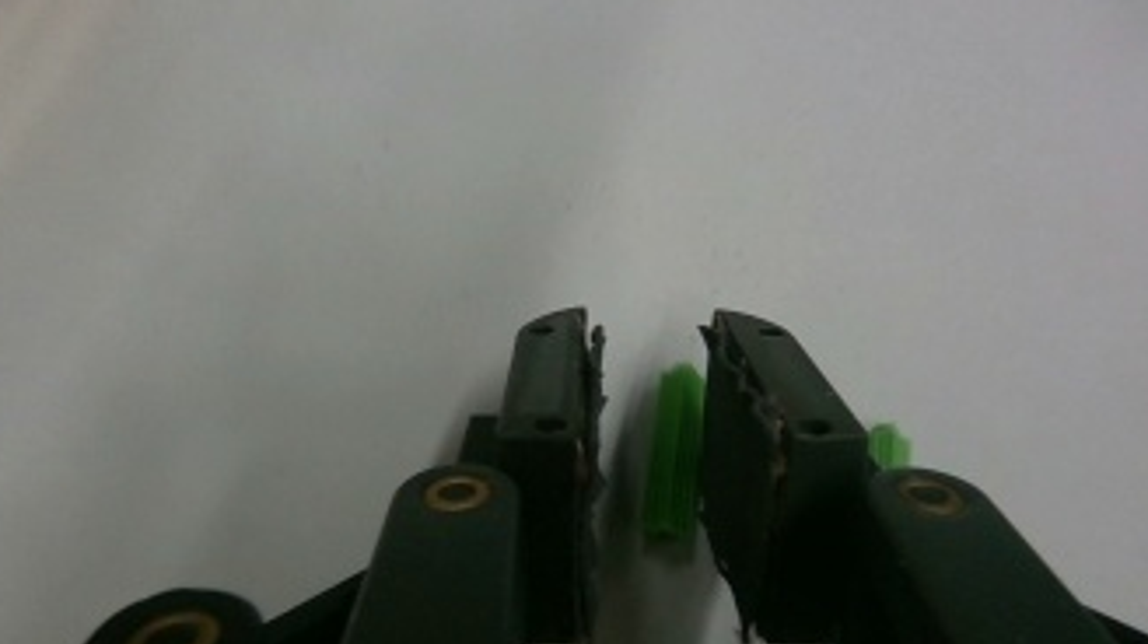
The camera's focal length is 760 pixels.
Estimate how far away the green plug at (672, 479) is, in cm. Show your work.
Physical size ≈ 2.6 cm
Opposite edges: (668, 542), (682, 364)
Size in pixels = √((682 − 668)² + (542 − 364)²) = 179 px
Depth = focal length × physical size / size in pixels = 760 × 2.6 / 179 = 11.0 cm
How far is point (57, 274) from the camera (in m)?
0.118
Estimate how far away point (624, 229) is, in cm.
12.8
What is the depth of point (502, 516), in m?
0.068
